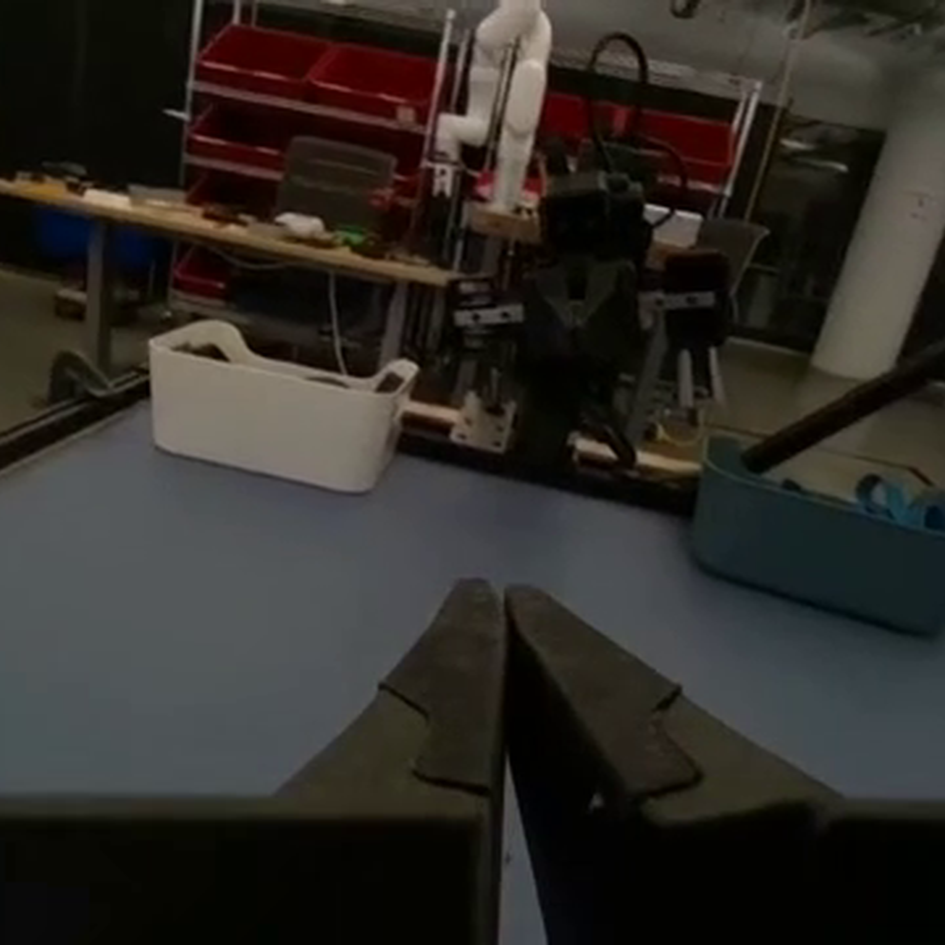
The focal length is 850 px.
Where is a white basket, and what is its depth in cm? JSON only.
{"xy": [287, 421], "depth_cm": 63.1}
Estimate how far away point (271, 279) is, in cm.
343.1
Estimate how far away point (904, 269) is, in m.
4.565
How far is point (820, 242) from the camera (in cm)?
458.9
